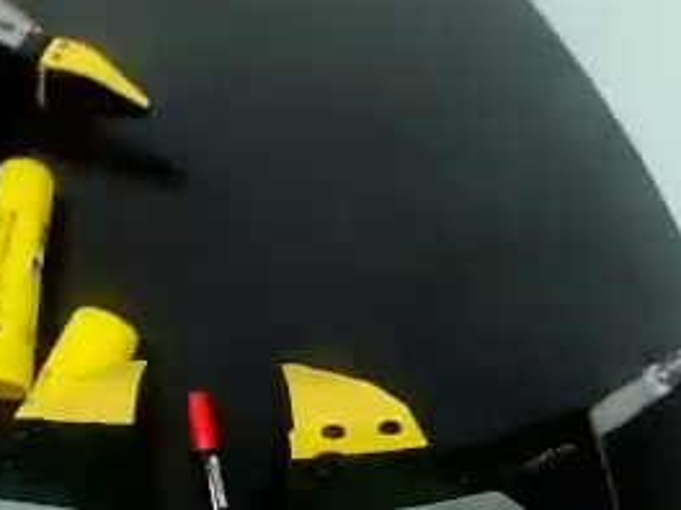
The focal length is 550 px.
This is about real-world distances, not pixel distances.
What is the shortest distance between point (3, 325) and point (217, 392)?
0.092 meters

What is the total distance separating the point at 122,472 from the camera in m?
0.066

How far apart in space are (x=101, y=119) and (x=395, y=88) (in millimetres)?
224

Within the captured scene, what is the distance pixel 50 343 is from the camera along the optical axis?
206 millimetres

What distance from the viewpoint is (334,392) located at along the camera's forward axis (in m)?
0.104

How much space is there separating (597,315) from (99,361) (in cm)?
30.5

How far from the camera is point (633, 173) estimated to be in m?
0.476

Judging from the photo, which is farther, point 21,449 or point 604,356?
point 604,356

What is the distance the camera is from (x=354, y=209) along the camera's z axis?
1.041 feet

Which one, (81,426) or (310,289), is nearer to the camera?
(81,426)

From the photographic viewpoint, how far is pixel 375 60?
42.1 cm

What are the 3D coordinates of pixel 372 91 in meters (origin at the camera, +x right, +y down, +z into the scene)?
(0.026, -0.119, 0.393)

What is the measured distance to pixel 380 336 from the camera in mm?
275

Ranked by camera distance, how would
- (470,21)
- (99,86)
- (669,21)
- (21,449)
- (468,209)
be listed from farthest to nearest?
(470,21) > (669,21) > (468,209) > (99,86) > (21,449)

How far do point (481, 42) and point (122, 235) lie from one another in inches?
16.39

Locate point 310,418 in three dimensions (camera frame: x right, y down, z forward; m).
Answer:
(-0.004, 0.029, 0.094)

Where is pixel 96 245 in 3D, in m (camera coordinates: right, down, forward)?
(-0.113, -0.001, 0.240)

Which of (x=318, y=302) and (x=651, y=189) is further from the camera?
(x=651, y=189)

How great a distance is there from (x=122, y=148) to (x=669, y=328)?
1.326 ft

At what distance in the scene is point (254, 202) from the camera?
29.2cm

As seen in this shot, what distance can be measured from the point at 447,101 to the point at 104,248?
11.57 inches

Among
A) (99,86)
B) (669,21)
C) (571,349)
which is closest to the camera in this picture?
(99,86)

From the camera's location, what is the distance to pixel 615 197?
0.438 metres
